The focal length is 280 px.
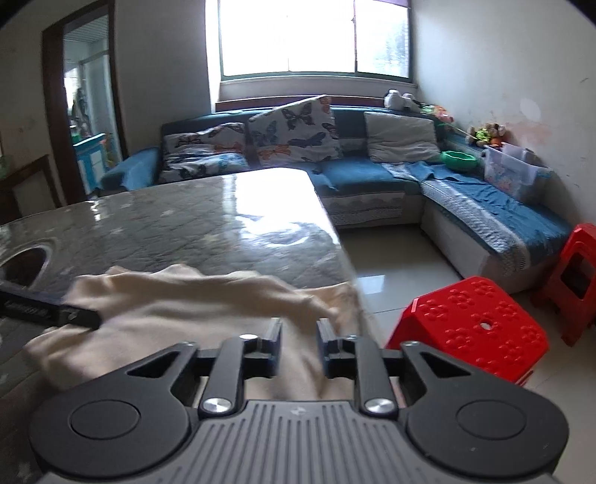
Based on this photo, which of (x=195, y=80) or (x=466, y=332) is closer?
(x=466, y=332)

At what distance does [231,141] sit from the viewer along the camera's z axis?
5.732ft

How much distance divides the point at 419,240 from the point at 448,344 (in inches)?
50.06

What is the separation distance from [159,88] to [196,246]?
6.642 ft

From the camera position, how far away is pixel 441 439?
42 mm

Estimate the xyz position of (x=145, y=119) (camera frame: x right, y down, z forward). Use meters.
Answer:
(-1.188, -1.085, 1.723)

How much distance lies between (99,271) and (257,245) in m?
0.220

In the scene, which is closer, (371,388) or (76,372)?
(371,388)

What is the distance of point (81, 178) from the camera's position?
203.4cm

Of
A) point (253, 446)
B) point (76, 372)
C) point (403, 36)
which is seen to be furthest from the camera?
point (403, 36)

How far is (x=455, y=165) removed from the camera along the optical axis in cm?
156.8

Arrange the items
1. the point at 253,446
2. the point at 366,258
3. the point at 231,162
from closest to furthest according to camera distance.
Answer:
1. the point at 253,446
2. the point at 366,258
3. the point at 231,162

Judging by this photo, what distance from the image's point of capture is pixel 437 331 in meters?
0.447

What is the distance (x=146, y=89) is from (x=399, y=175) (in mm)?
1929

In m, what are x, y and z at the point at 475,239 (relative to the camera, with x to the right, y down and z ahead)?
(0.816, -0.090, 1.087)

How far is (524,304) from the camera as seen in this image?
100.6cm

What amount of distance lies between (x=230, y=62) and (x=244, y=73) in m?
0.185

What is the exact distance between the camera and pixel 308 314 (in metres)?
0.202

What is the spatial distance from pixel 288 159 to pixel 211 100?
2.588 feet

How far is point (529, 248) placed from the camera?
87.5 centimetres

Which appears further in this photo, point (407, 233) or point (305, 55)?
point (305, 55)

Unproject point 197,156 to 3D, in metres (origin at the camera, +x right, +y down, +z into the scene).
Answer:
(-0.655, -0.671, 1.655)

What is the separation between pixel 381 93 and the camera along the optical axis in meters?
2.363
